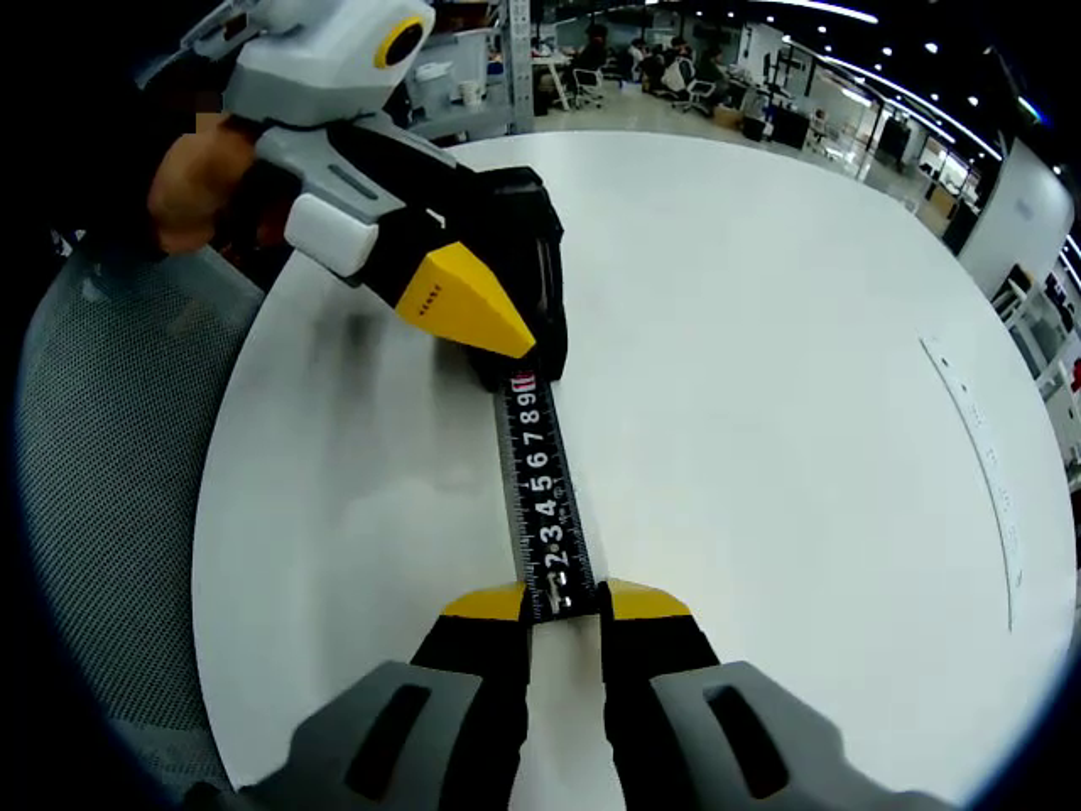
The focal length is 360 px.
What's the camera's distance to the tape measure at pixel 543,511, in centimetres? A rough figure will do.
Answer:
I'd estimate 12 centimetres.
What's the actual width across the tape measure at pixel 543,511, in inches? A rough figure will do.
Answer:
I'd estimate 1 inch.
